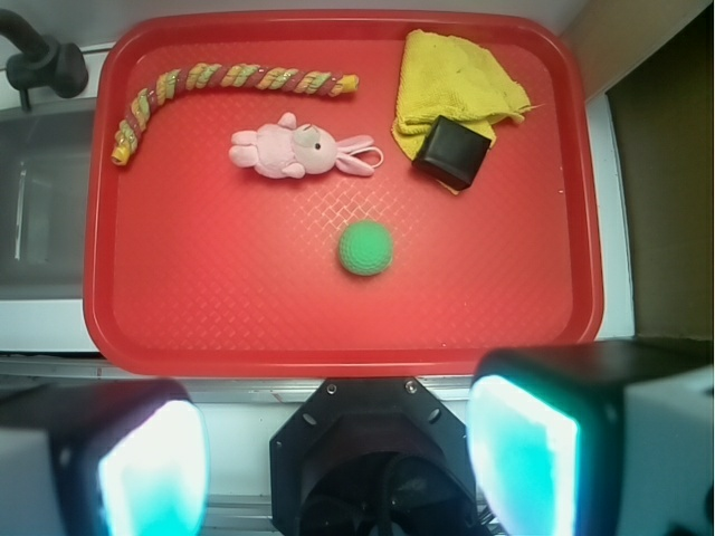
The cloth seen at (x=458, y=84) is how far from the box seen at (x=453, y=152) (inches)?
Roughly 2.3 inches.
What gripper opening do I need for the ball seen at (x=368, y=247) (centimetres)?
Roughly 3.9 centimetres.
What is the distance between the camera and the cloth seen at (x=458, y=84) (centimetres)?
Roughly 28.2 centimetres.
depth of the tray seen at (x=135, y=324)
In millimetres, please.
Roughly 285 millimetres.
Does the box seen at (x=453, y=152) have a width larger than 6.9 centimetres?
Nope.
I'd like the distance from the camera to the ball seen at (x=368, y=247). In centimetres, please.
Roughly 26.4 centimetres.
